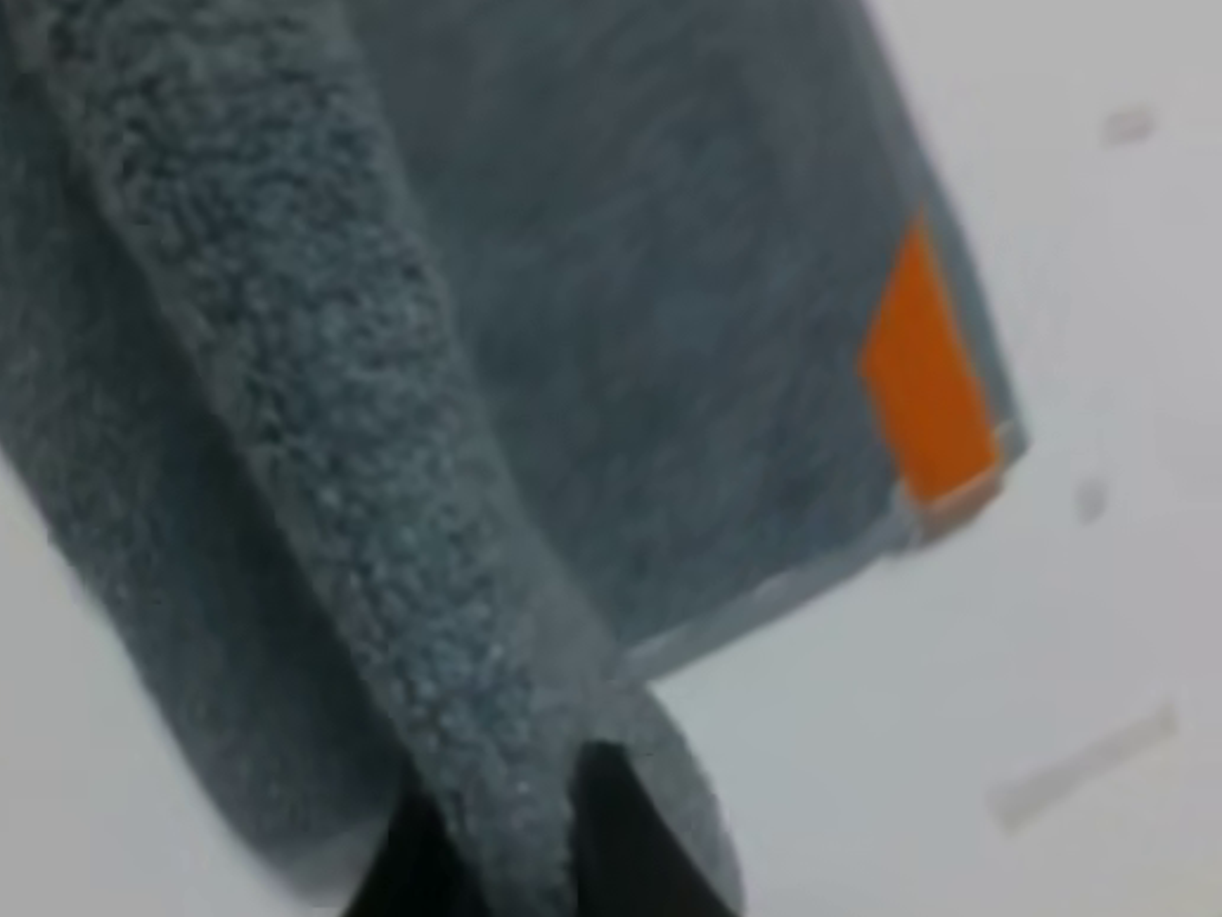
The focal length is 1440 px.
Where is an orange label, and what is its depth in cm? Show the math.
Location: (934, 394)
Opposite edges: (888, 284), (960, 492)
Size in the image = √((960 − 888)² + (492 − 284)²) = 220 px
Physical size ≈ 4.2 cm
Distance = focal length × physical size / size in the image = 1440 × 4.2 / 220 = 27.5 cm
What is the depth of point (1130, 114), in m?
0.259
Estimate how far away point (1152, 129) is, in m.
0.259
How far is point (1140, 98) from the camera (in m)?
0.258
